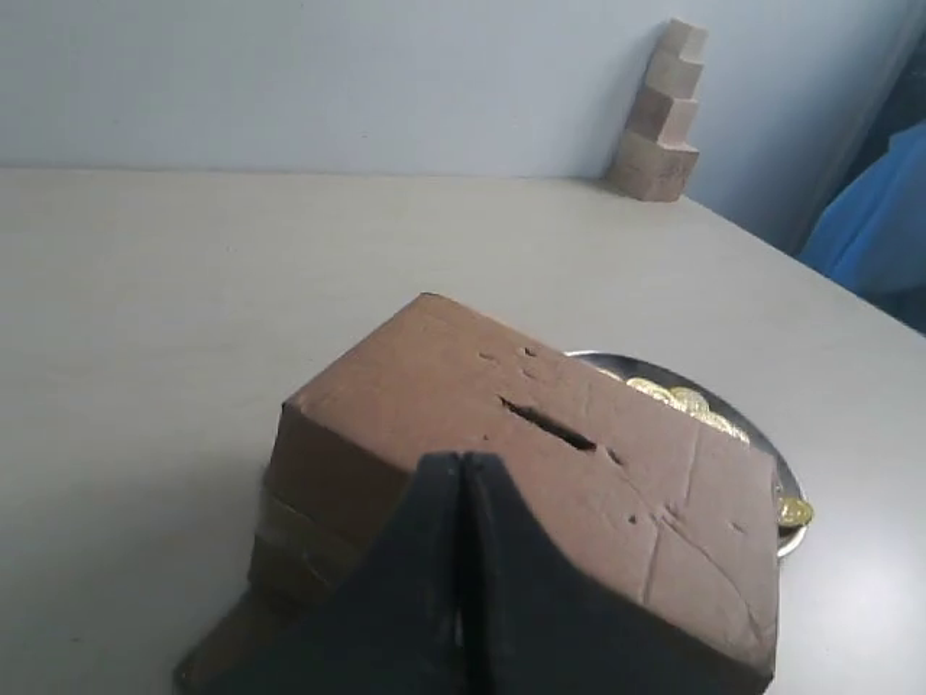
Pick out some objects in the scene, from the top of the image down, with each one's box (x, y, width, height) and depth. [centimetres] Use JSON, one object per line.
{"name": "stacked wooden block tower", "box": [608, 19, 100, 182], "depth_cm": 96.8}
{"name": "brown cardboard box", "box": [658, 19, 50, 43], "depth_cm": 90.6}
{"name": "brown cardboard box", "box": [644, 49, 59, 51], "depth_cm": 92.5}
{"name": "brown cardboard box", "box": [626, 85, 73, 60], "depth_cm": 95.6}
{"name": "blue plastic bag", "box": [799, 122, 127, 176], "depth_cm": 176.8}
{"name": "brown cardboard box", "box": [608, 129, 91, 72], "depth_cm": 98.3}
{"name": "brown cardboard box", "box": [266, 295, 511, 394], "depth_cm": 27.2}
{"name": "round metal plate", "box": [567, 350, 240, 209], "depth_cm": 55.4}
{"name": "gold coin", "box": [626, 378, 57, 32], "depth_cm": 53.7}
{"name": "gold coin", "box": [670, 387, 39, 26], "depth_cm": 53.8}
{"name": "gold coin", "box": [692, 411, 42, 25], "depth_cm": 52.3}
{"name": "brown cardboard box", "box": [249, 491, 113, 114], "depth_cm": 28.1}
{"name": "gold coin", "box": [778, 497, 37, 31], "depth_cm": 44.4}
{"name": "brown cardboard box", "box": [174, 591, 136, 104], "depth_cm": 29.3}

